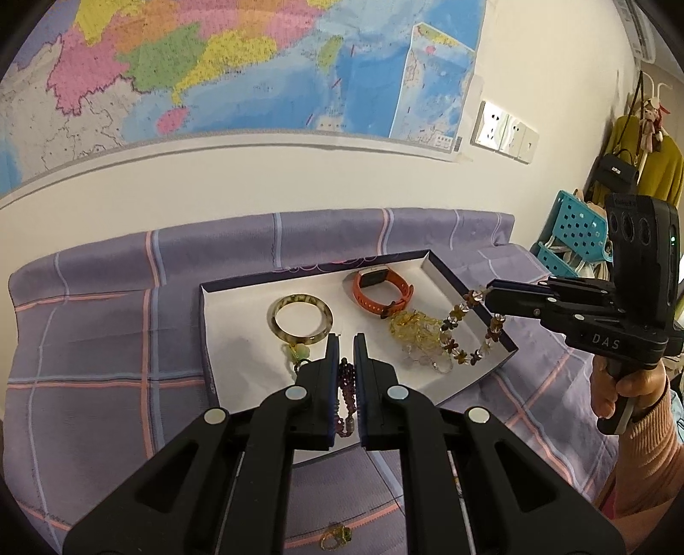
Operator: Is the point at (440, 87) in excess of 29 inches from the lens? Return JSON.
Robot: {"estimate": false}
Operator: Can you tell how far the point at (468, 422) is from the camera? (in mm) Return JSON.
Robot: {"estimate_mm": 62}
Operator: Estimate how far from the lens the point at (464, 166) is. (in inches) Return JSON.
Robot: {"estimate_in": 16}
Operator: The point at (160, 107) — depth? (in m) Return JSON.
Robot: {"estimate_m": 0.18}
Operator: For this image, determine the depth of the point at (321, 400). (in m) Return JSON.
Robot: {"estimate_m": 0.08}
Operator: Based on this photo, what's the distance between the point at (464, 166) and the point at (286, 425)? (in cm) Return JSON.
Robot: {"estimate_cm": 49}
